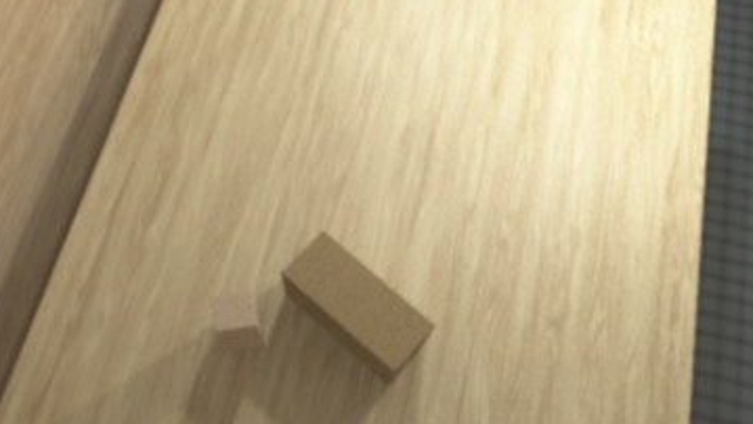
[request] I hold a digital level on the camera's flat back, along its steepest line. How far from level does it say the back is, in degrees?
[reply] approximately 25°
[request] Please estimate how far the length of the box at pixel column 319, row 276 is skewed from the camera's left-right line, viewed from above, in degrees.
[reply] approximately 41°
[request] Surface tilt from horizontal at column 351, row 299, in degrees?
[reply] approximately 0°
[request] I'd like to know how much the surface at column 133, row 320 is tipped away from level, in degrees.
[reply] approximately 0°
